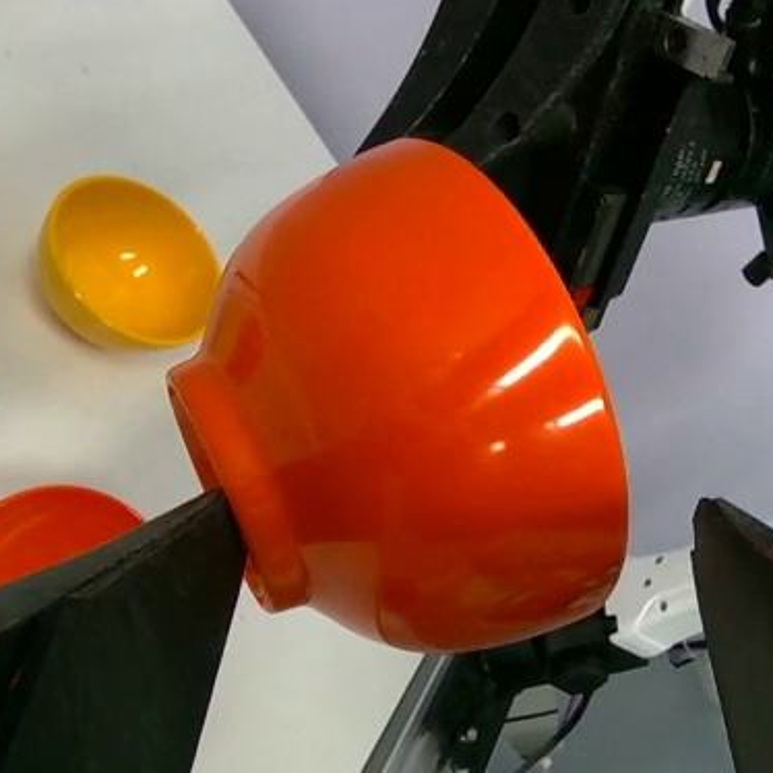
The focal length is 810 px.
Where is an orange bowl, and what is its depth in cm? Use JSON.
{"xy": [391, 397], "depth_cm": 12.8}
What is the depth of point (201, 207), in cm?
61.4
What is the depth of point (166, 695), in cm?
11.4
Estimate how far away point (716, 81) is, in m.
0.238
